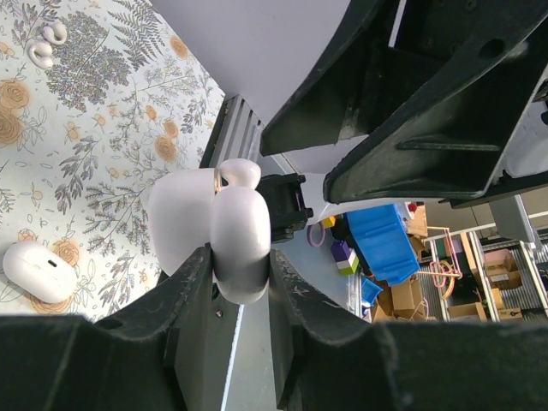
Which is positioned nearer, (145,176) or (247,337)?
(145,176)

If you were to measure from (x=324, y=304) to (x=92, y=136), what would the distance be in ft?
1.36

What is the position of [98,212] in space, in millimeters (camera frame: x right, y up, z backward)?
(-197, -8, -398)

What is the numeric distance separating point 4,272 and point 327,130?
29.0 cm

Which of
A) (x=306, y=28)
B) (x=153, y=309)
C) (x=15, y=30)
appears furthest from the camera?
(x=306, y=28)

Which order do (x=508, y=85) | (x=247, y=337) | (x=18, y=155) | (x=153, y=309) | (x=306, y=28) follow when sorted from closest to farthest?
1. (x=153, y=309)
2. (x=508, y=85)
3. (x=18, y=155)
4. (x=247, y=337)
5. (x=306, y=28)

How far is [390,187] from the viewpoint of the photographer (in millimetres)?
163

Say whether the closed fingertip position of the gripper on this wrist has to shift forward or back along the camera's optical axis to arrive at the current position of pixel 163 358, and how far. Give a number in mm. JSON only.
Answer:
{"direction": "back", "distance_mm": 91}

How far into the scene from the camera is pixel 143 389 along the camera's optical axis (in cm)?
5.3

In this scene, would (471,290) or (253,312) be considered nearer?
(253,312)

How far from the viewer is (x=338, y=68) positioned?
0.618ft

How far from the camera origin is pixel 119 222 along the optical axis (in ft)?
1.37

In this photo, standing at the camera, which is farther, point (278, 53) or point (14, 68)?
point (278, 53)

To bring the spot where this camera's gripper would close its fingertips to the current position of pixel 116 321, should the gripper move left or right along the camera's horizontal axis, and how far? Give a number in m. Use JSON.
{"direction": "left", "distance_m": 0.018}

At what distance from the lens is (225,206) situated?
0.13 m

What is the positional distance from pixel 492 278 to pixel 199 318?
4.37m

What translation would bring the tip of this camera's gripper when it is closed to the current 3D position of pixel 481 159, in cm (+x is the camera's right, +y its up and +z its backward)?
(10.6, 4.1, -2.2)

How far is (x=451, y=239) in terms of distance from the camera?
4.02 metres

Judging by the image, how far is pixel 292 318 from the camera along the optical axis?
0.261 ft

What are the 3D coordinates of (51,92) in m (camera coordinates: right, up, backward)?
(-0.247, 0.127, -0.389)

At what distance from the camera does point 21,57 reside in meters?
0.37

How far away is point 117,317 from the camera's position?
0.07 meters

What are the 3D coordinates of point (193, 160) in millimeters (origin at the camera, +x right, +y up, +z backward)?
(-126, 70, -569)

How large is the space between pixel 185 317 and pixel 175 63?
605 millimetres

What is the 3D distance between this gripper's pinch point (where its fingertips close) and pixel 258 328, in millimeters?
463

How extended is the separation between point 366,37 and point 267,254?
124 millimetres

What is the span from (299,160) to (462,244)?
3.84 metres
